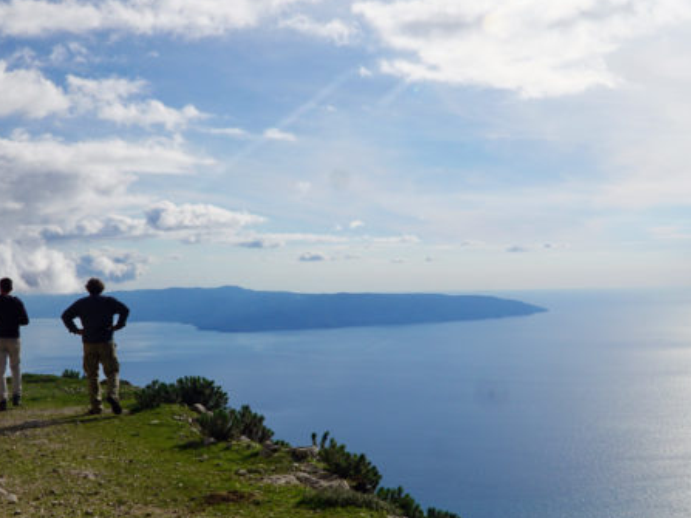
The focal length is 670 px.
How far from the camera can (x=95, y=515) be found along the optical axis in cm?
1004

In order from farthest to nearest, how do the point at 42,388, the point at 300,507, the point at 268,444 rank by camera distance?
the point at 42,388 → the point at 268,444 → the point at 300,507

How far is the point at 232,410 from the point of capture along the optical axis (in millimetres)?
18143

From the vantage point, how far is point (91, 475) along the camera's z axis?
12.3 metres

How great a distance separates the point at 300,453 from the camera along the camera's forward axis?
1530cm

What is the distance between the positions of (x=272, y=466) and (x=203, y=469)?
1.46 meters

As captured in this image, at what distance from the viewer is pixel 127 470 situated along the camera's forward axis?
1288 cm

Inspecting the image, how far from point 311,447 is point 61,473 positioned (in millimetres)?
5930

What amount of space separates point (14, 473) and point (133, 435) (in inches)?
166

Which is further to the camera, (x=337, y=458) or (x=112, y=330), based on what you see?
(x=112, y=330)

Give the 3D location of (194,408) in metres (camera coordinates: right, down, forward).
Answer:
(-4.71, 4.60, 20.02)

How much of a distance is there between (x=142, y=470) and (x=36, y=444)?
347cm

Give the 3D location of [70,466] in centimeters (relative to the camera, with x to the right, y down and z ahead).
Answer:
(-563, 423, 1287)

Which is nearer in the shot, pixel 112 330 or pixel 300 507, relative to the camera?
pixel 300 507

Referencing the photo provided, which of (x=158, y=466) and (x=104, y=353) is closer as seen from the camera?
(x=158, y=466)

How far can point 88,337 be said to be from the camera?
1804 cm

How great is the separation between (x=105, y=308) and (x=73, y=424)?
3294mm

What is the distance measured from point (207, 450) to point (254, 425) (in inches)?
102

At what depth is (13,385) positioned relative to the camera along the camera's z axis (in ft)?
67.5

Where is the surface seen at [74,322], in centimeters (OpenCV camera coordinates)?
(-789, 183, 1844)

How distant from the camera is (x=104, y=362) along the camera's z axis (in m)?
18.4

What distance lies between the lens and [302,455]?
15216 millimetres

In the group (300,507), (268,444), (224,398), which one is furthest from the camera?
(224,398)
